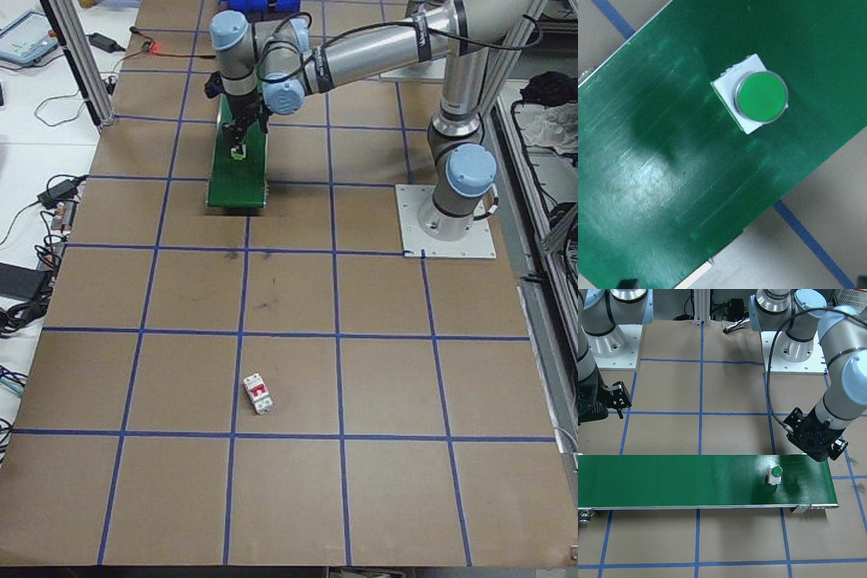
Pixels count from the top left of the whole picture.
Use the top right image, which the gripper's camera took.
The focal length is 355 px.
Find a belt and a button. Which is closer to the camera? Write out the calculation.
Belt: at (662, 165), depth ≈ 24.1 cm
Button: at (755, 99), depth ≈ 21.8 cm
Compare the depths: 21.8 < 24.1
Closer: button
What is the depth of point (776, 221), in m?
0.336
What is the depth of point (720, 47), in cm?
22.9
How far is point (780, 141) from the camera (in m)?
0.244
